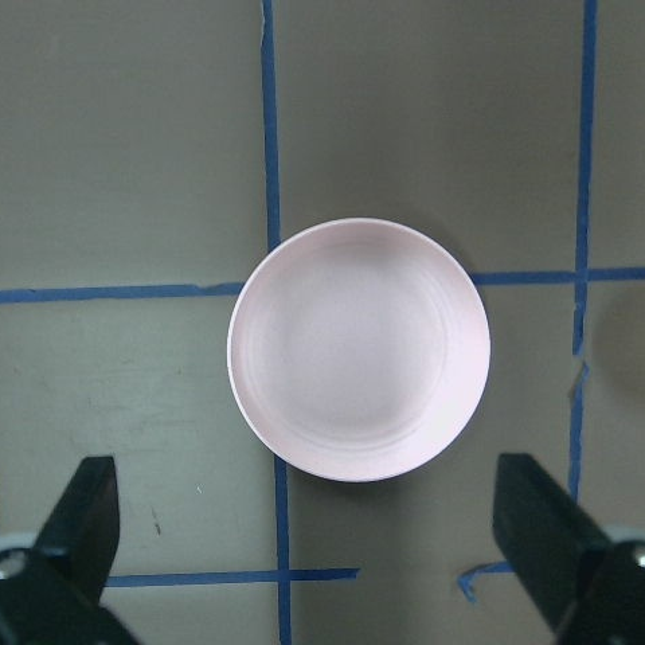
To bring the tool in line with the bowl at pixel (360, 336), nudge it right.
